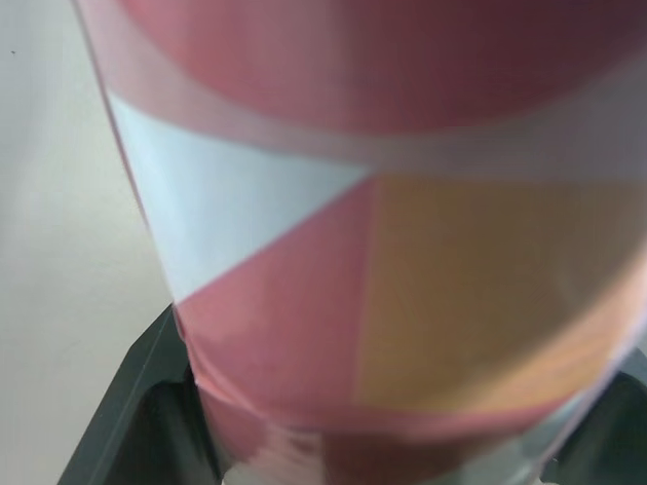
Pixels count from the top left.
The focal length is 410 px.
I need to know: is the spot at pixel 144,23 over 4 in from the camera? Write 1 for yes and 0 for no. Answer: 0
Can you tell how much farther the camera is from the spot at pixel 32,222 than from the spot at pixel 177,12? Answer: About 3.0 in.
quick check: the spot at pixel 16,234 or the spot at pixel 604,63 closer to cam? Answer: The spot at pixel 604,63.
